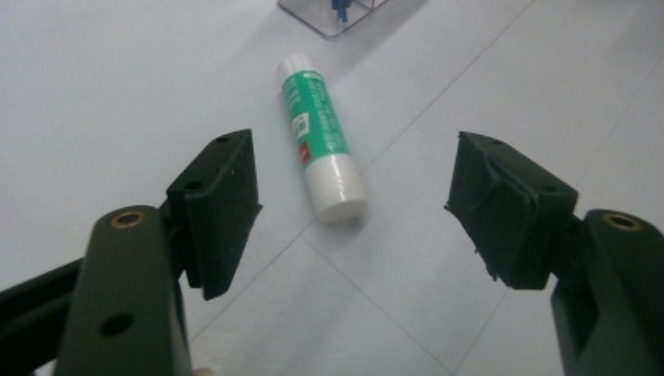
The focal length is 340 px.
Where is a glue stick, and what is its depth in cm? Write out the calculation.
Position in the image: (337, 193)
Edges: (297, 144), (341, 130)
Apparent size = sqrt((341 - 297)**2 + (144 - 130)**2) = 46 px
Physical size ~ 2.3 cm
Depth = focal length * physical size / apparent size = 340 * 2.3 / 46 = 17.0 cm
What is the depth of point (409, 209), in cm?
17.8
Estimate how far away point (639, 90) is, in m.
0.22
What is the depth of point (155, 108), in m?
0.20
